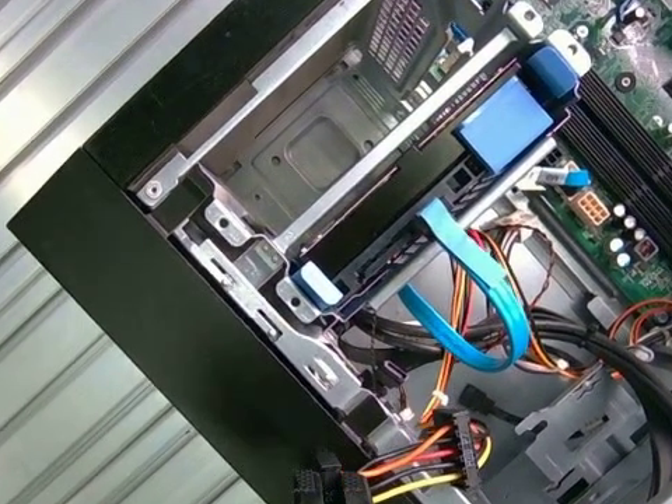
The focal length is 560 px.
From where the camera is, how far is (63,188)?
0.169 metres

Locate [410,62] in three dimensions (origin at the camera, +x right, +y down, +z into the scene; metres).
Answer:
(0.038, -0.096, 0.289)

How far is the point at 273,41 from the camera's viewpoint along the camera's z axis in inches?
6.78

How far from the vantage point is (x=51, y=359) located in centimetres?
34.0

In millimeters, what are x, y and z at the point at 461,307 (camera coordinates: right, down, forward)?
(62, 28, 279)

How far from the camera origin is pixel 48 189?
168 mm

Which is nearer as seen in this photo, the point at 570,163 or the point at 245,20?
the point at 245,20

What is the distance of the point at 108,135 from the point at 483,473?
0.987 ft

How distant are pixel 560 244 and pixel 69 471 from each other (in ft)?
1.128

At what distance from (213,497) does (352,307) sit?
21.7 centimetres

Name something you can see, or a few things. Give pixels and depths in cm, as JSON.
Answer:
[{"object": "power plug", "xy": [450, 440], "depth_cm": 17.5}]

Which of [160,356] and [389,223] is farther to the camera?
[389,223]

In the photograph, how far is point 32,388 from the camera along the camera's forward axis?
33.9 cm

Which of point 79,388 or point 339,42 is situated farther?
point 79,388

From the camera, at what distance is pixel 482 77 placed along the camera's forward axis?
0.198 meters

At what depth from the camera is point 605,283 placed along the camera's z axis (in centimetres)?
34.9

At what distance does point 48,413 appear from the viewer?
0.340 meters

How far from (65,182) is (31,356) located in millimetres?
222
